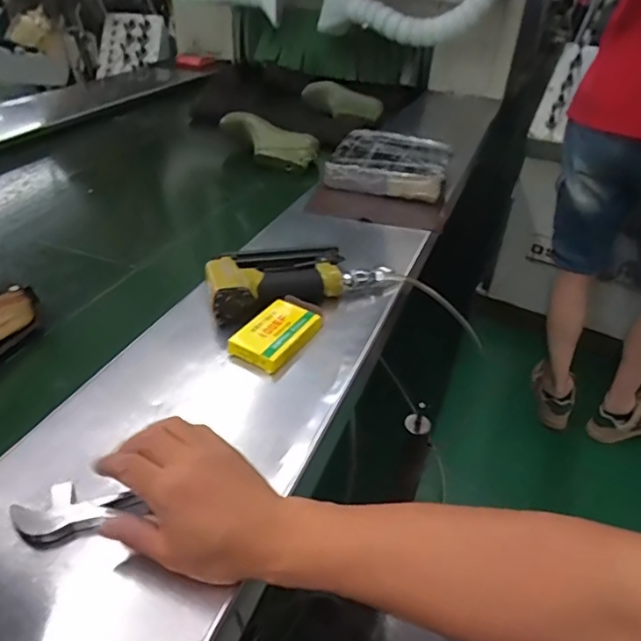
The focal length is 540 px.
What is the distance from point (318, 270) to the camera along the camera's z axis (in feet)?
2.33

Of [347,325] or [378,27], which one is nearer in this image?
[347,325]

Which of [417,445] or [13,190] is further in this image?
[13,190]

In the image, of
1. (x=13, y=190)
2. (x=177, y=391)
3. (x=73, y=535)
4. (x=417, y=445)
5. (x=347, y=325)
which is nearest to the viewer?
(x=73, y=535)

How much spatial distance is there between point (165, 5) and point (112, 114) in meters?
0.68

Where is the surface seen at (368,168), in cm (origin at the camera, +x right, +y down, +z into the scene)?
(8.7, -27.8, 97.9)

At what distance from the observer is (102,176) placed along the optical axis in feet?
6.76

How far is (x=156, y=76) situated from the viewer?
2105 millimetres

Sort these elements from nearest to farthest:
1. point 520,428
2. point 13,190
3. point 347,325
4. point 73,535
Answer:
1. point 73,535
2. point 347,325
3. point 13,190
4. point 520,428

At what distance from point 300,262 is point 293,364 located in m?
0.19

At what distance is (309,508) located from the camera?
15.46 inches

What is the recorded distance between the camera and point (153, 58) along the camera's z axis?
6.896 feet

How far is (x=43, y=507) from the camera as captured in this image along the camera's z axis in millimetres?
433

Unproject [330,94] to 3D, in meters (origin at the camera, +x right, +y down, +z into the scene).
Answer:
(0.031, -0.685, 1.625)

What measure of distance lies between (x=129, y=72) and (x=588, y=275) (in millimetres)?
1809

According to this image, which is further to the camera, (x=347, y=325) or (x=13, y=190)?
(x=13, y=190)

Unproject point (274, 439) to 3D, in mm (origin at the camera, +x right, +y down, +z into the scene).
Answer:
(-43, 112, 503)

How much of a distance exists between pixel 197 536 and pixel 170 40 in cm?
234.9

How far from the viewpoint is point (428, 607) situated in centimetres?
34.0

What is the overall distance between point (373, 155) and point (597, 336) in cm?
107.0

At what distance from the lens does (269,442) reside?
499 millimetres

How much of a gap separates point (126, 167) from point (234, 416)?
1.76 m

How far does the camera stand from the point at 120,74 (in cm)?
209.5
